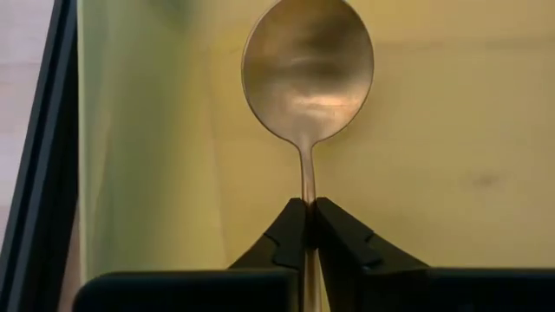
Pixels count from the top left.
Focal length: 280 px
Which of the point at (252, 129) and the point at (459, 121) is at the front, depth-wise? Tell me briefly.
The point at (459, 121) is nearer the lens.
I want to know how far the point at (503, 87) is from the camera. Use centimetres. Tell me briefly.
11.7 centimetres or so.
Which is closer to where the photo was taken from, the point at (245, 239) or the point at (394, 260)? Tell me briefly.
The point at (394, 260), by the look of it.
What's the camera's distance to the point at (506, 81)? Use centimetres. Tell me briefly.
Approximately 11.7 centimetres.
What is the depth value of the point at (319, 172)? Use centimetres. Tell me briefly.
About 13.1 centimetres.
